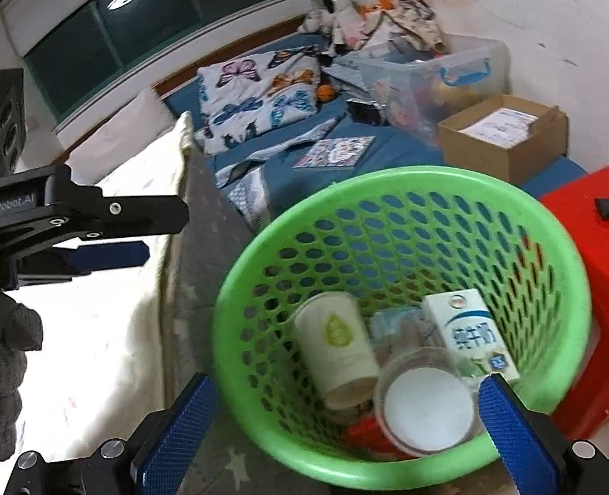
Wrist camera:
**Estimate the camera's range to point (521, 294). Measure in mm. Roughly is fine.**
252 millimetres

**Let me know the depth of point (360, 198). Measure in mm. Roughly is fine.**
326 millimetres

**Tell me the distance from the viewpoint to point (354, 70). Measure in mm. Roughly is fine.**
1281 millimetres

